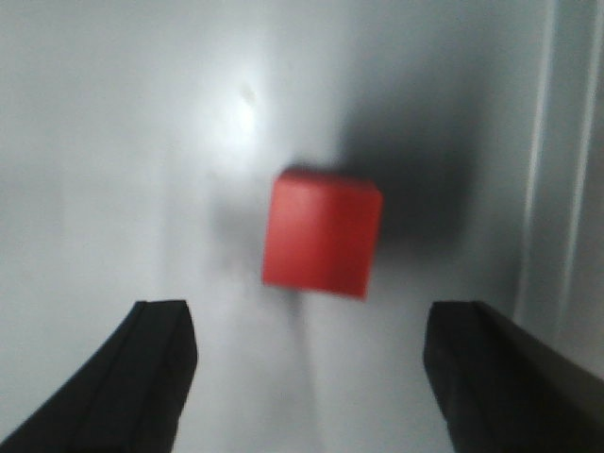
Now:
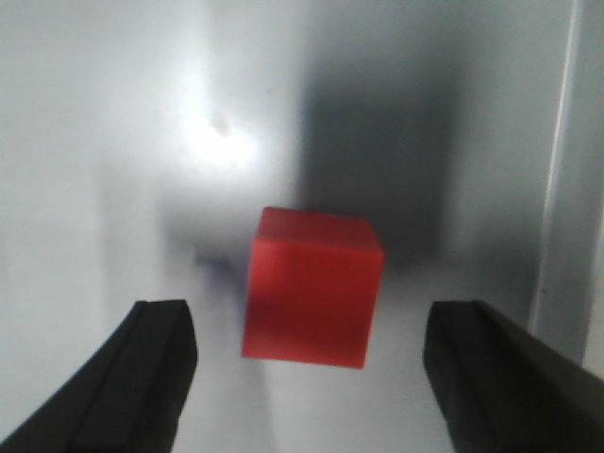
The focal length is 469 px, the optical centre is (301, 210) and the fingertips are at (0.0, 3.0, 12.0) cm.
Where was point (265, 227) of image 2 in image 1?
[283, 176]
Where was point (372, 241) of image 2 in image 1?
[373, 188]
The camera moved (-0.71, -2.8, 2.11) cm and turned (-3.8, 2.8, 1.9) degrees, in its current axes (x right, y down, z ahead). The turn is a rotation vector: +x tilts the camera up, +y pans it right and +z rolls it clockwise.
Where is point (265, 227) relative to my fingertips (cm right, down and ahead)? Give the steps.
Match in image 1: (283, 176)
Lens distortion: small
With the camera's turn undone = (283, 176) rotated by (3.8, -2.8, -1.9) degrees = (258, 145)
Shift in y = 145 − 227 = -82 px
Pixels from centre = 145 − 210 = -65 px
Depth = (focal length × move down − pixels from centre × move ahead) / shift = (469 × (-2.8) − (-65) × 2.11) / (-82) = (-1313.2 − (-137.15)) / (-82) = -1176.05 / (-82) = 14.3 cm
Right of the camera = (x − centre x) × depth / focal length = (265 − 301) × 14.3 / 469 = -1.1 cm
Down from the camera = (y − centre y) × depth / focal length = (227 − 210) × 14.3 / 469 = 0.5 cm
From the fingertips = (right, down, depth) − fingertips = (-1.1, 0.5, 14.3) − (0.0, 3.0, 12.0) = (-1.1, -2.5, 2.3) cm
Between the fingers? no
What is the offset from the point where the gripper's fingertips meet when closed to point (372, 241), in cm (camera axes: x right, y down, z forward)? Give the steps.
Match in image 1: (373, 188)
Lens distortion: small
With the camera's turn undone = (373, 188) rotated by (3.8, -2.8, -1.9) degrees = (349, 155)
Shift in y = 155 − 241 = -86 px
Pixels from centre = 155 − 210 = -55 px
Depth = (focal length × move down − pixels from centre × move ahead) / shift = (469 × (-2.8) − (-55) × 2.11) / (-86) = (-1313.2 − (-116.05)) / (-86) = -1197.15 / (-86) = 13.9 cm
Right of the camera = (x − centre x) × depth / focal length = (372 − 301) × 13.9 / 469 = 2.1 cm
Down from the camera = (y − centre y) × depth / focal length = (241 − 210) × 13.9 / 469 = 0.9 cm
From the fingertips = (right, down, depth) − fingertips = (2.1, 0.9, 13.9) − (0.0, 3.0, 12.0) = (2.1, -2.1, 1.9) cm
Between the fingers? no
